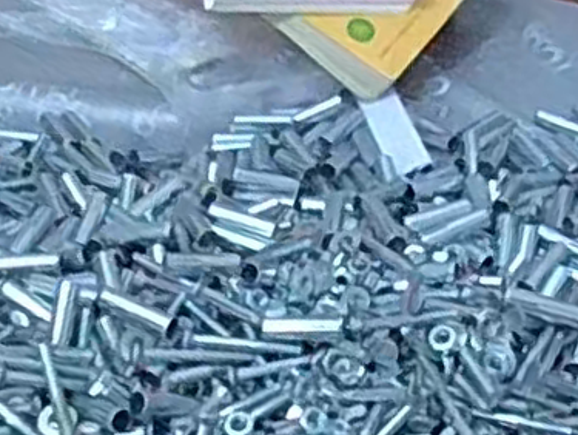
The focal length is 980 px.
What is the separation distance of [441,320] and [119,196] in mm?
217

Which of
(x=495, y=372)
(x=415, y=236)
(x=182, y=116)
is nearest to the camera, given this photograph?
(x=495, y=372)

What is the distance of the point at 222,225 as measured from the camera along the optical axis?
533 mm

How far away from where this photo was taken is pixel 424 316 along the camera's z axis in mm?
463

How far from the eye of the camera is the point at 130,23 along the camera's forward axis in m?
0.72

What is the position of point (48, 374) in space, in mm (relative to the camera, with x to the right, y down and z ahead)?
(-108, 71, 452)

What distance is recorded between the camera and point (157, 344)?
1.544ft

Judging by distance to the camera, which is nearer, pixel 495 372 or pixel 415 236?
pixel 495 372

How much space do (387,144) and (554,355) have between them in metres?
0.20

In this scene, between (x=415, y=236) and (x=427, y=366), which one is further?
(x=415, y=236)

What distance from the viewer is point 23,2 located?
0.73m

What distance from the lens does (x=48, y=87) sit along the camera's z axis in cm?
69.2

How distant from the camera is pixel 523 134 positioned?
2.061 feet

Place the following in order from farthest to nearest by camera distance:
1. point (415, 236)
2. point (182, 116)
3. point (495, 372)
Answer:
point (182, 116) > point (415, 236) > point (495, 372)

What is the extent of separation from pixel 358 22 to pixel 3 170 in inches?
9.63

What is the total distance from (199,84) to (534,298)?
303 millimetres

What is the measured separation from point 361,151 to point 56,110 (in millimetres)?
213

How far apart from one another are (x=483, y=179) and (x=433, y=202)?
4.4 cm

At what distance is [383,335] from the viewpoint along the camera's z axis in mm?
462

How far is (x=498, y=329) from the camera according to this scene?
0.46 meters

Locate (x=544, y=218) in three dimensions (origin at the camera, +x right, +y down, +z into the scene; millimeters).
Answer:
(143, 0, 537)

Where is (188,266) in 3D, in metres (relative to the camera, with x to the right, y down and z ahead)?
(-0.051, 0.025, 0.506)
